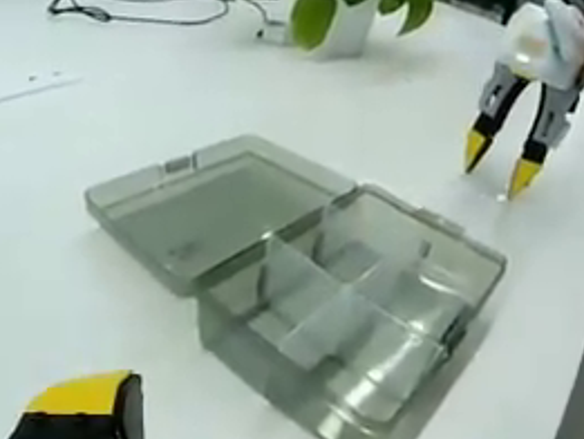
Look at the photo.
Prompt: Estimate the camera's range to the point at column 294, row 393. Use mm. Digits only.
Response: 216

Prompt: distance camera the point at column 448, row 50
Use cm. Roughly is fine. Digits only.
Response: 98

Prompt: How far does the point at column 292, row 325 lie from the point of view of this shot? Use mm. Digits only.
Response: 277

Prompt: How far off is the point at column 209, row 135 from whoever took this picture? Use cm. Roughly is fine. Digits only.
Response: 45

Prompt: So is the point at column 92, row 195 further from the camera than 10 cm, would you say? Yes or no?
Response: Yes.

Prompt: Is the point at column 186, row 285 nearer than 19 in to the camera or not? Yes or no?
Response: Yes.

